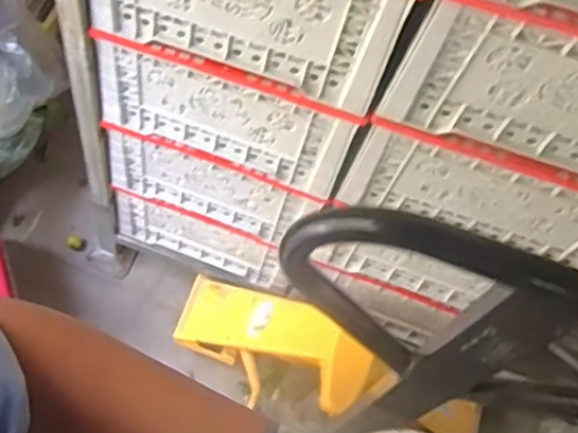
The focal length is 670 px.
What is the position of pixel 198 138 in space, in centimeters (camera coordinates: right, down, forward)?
(-15.4, -13.3, 111.5)

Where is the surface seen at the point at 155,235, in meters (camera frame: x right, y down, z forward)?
(-0.309, 0.043, 1.514)

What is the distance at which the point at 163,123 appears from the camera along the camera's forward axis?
1.112m

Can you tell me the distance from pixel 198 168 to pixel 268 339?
39.4 centimetres

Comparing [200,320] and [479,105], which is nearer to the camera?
[479,105]

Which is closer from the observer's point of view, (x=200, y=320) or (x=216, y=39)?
(x=216, y=39)

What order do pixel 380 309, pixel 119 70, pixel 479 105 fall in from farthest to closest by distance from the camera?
1. pixel 380 309
2. pixel 119 70
3. pixel 479 105

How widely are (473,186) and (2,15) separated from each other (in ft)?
3.575

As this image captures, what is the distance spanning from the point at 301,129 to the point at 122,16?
31.2 cm

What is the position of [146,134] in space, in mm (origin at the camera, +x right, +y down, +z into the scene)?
(-250, -144, 1146)

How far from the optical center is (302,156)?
1.075 metres

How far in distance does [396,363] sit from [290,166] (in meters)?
0.469

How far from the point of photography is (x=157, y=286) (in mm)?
1602

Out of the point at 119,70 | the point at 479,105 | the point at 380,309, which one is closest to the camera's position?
the point at 479,105

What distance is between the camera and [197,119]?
1.074m

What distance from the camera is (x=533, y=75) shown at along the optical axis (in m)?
0.822

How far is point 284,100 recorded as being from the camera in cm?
96.3

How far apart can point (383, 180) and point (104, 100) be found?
18.51 inches

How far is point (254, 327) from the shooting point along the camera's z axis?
1.399 metres

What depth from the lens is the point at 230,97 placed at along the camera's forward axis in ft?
3.278

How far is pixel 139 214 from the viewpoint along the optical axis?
1450mm

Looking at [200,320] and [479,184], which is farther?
[200,320]

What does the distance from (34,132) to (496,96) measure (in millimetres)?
1100
